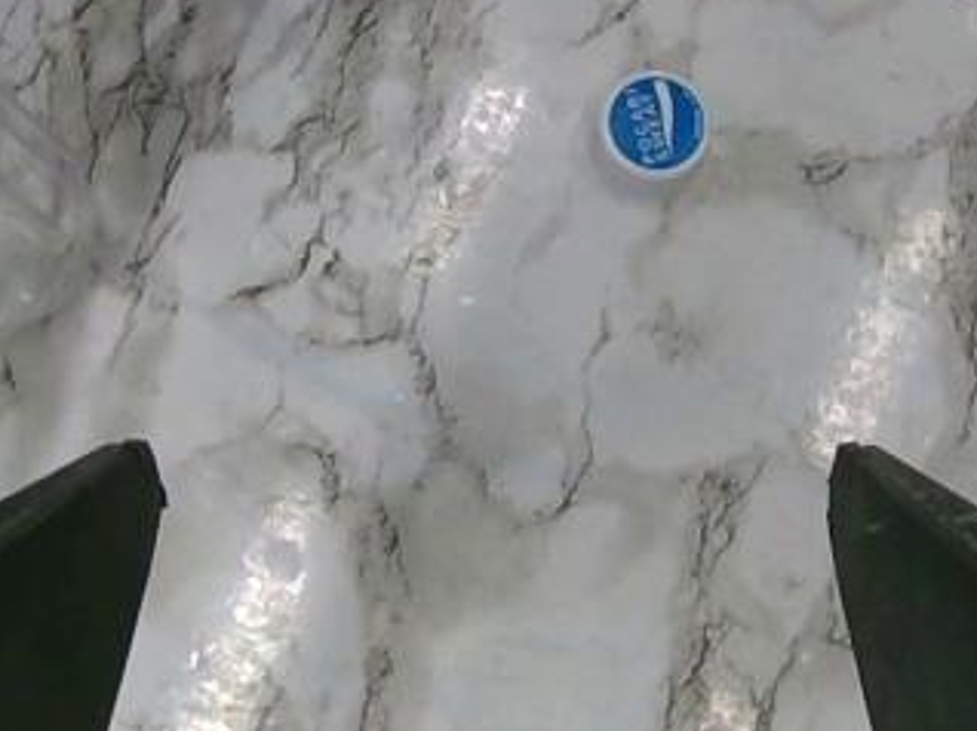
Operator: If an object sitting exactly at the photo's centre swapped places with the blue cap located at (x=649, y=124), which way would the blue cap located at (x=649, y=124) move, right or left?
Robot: Left.
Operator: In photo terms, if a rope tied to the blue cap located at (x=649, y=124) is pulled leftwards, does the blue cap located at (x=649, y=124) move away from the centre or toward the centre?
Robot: Toward the centre.
